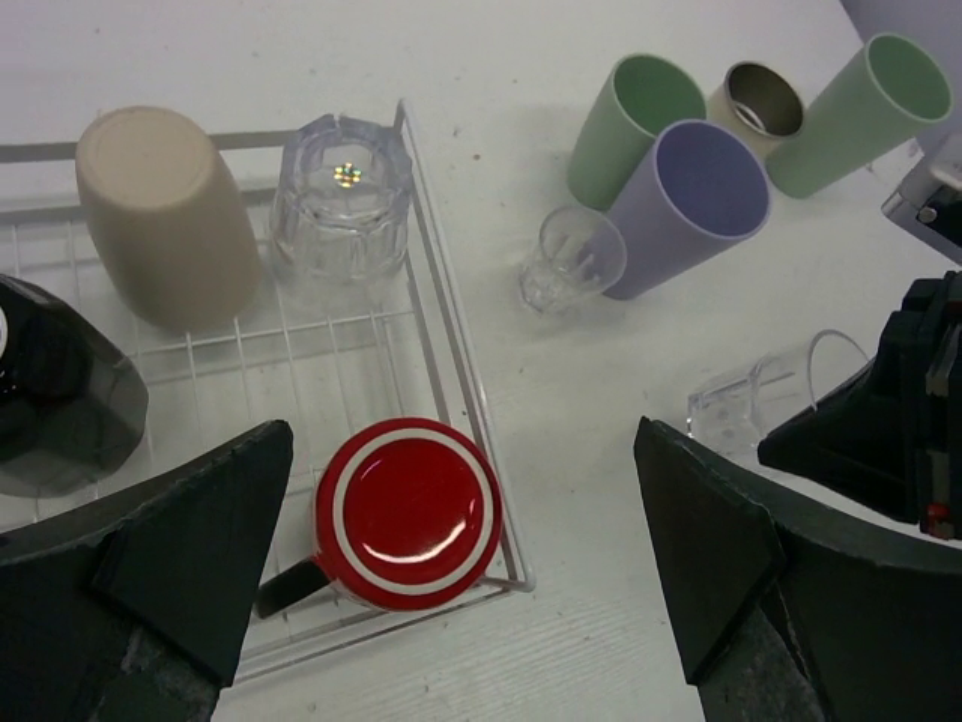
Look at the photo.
<question>If the arm slides the beige cup at (166, 211) to the left in the image, does that move it away from or toward the lavender cup at (699, 203)?</question>
<answer>away from</answer>
<question>Sharing only one half of the picture, left or right, which half would mostly show the black mug at (60, 391)?</question>
<answer>left</answer>
<question>If this photo were rotated 180 degrees, which would then sit nearer the bottom edge, the upside-down red mug at (409, 512) or the beige cup at (166, 211)?</question>
<answer>the beige cup</answer>
<question>If a line-scan sensor read this frame column by column starting from the left edge, which would it capture first, the upside-down red mug at (409, 512) or the lavender cup at (699, 203)?</question>
<answer>the upside-down red mug</answer>
<question>With only rightward moves allowed in the camera's view, which of the black mug at (60, 391) or the upside-down red mug at (409, 512) should be moved to close the gap between them?</question>
<answer>the black mug</answer>
<question>Would the beige cup at (166, 211) be in the half of this photo touching the neighbouring image if the neighbour went on the left?</question>
<answer>yes</answer>
